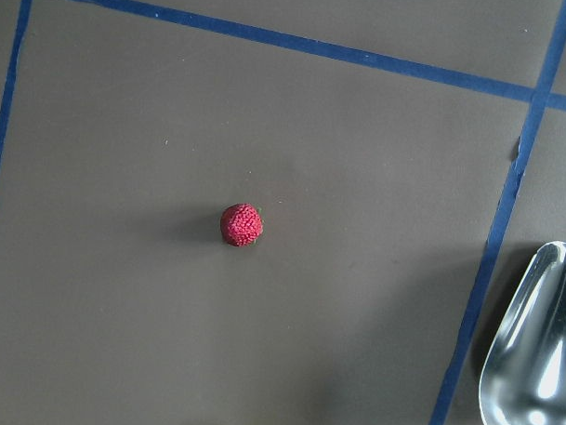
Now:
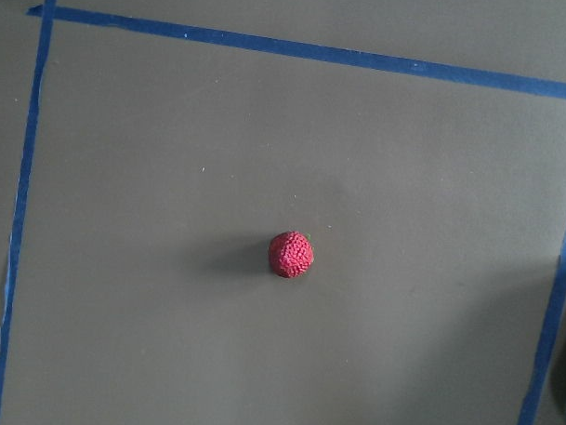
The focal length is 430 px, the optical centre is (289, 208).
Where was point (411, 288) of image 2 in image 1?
[351, 264]
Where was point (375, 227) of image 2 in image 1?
[321, 205]
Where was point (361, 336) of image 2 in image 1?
[303, 305]
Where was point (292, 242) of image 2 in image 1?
[242, 212]
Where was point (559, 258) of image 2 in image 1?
[485, 243]
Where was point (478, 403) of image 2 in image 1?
[405, 372]
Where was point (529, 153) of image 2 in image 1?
[465, 145]
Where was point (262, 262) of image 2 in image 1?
[215, 231]
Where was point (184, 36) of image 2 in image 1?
[155, 16]
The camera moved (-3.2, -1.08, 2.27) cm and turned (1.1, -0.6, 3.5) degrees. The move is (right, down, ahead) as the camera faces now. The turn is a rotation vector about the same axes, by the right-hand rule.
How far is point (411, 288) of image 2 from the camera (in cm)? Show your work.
Match in image 1: (351, 264)
Lens distortion: small
Corrected for the turn = (351, 264) rotated by (-1.1, 0.6, -3.5) degrees = (359, 268)
Shift in x = 359 - 411 = -52 px
Pixels from centre = 359 - 289 = 70 px
Depth = (focal length * move right - pixels from centre * move ahead) / shift = (430 * (-3.2) - 70 * 2.27) / (-52) = (-1376 - 158.9) / (-52) = -1534.9 / (-52) = 29.5 cm
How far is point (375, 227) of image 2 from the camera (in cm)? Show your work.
Match in image 1: (321, 205)
Lens distortion: small
Corrected for the turn = (321, 205) rotated by (-1.1, 0.6, -3.5) degrees = (326, 211)
Shift in x = 326 - 375 = -49 px
Pixels from centre = 326 - 289 = 37 px
Depth = (focal length * move right - pixels from centre * move ahead) / shift = (430 * (-3.2) - 37 * 2.27) / (-49) = (-1376 - 83.99) / (-49) = -1459.99 / (-49) = 29.8 cm
